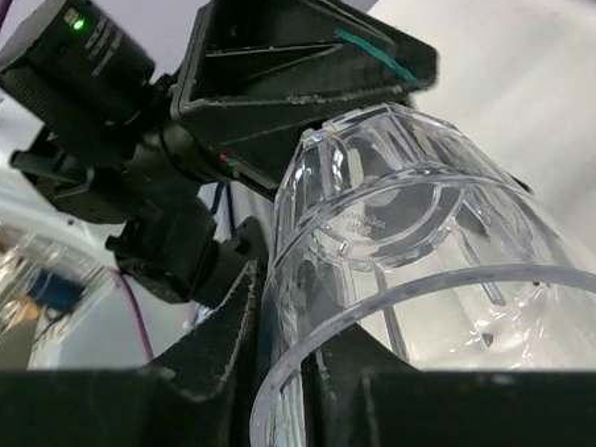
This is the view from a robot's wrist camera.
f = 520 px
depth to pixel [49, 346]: 89.8 cm
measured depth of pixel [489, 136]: 40.1 cm
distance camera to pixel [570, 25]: 39.4 cm
